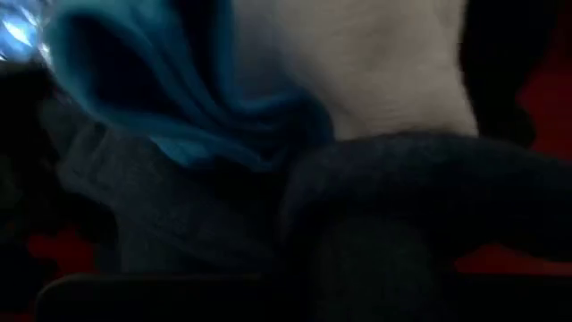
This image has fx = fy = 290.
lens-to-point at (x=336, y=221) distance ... 0.06 m
